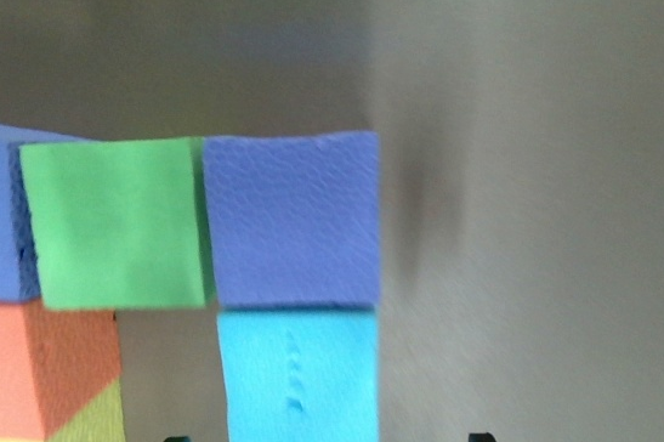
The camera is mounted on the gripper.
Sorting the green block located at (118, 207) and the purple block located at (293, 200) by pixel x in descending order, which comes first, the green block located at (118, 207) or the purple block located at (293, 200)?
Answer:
the purple block
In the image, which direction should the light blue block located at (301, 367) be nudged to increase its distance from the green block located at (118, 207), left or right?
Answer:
right
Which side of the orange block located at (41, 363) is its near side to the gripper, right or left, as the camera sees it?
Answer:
right
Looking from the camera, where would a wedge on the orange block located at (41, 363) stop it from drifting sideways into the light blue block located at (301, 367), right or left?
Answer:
right
